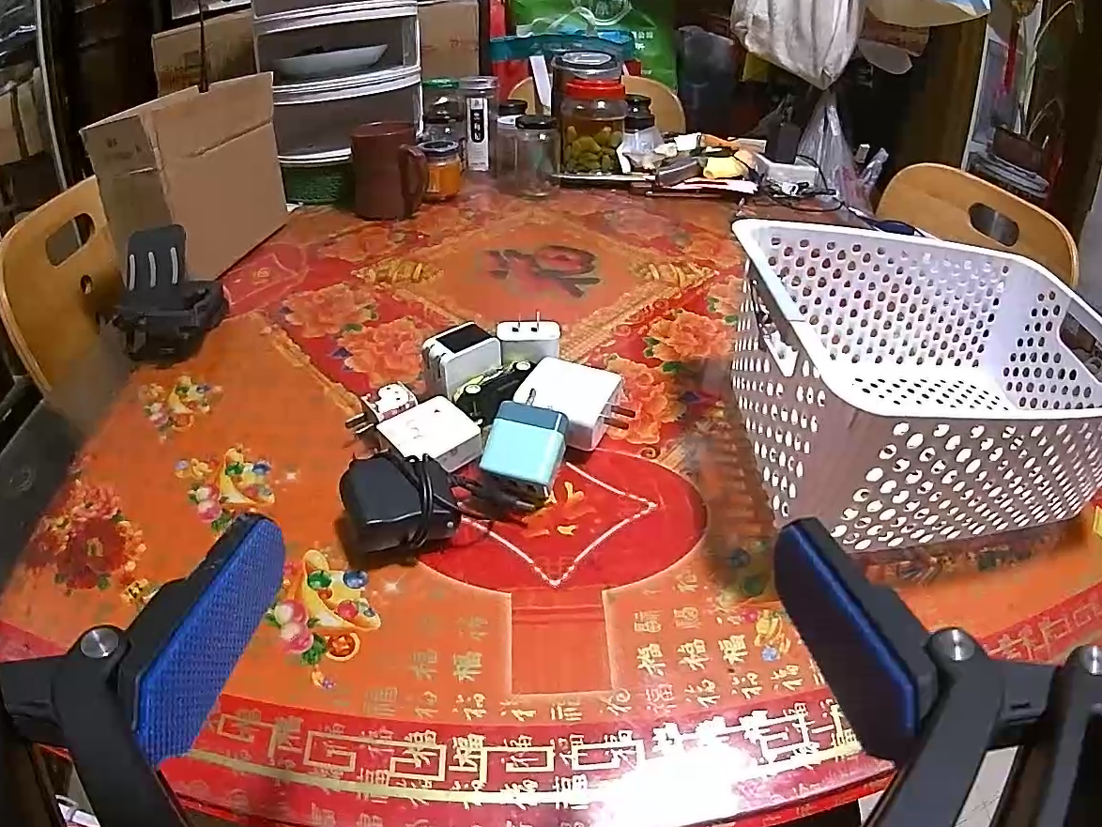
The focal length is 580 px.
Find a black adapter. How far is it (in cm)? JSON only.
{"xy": [389, 505], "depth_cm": 28.3}
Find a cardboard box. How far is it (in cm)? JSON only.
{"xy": [188, 182], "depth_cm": 49.5}
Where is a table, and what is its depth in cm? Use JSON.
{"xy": [544, 661], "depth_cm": 24.9}
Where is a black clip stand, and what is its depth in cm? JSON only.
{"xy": [165, 304], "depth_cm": 43.7}
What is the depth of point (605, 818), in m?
0.182
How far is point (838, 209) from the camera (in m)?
0.803
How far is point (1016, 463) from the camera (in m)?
0.223
